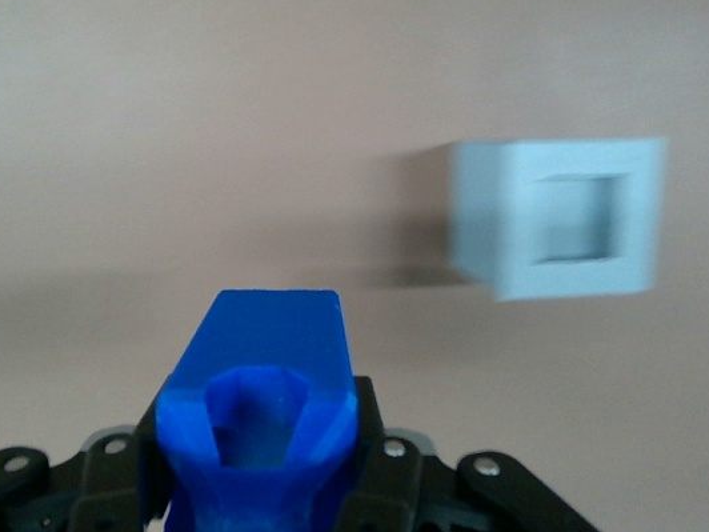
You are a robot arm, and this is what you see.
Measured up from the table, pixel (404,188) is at 0.000 meters.
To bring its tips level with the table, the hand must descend 0.206 meters.
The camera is 0.351 meters above the table.
